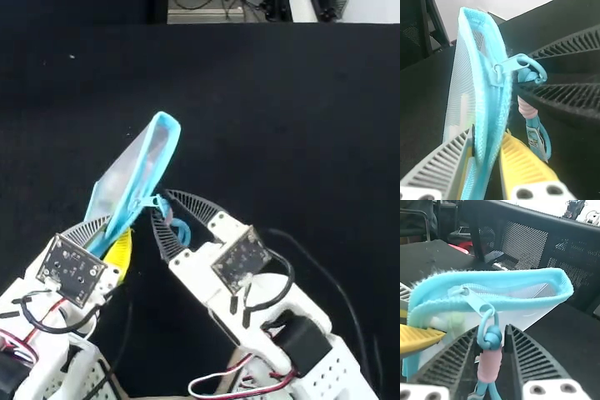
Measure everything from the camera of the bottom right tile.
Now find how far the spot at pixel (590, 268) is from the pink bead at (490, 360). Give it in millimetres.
It's about 404 millimetres.
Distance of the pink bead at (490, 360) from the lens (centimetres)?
14 centimetres or so.
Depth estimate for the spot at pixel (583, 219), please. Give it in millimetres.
Looks like 1338 millimetres.
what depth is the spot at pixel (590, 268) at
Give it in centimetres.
Its depth is about 45 centimetres.
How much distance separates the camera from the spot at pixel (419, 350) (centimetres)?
About 13 centimetres from the camera.
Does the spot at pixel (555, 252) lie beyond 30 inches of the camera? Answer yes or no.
No
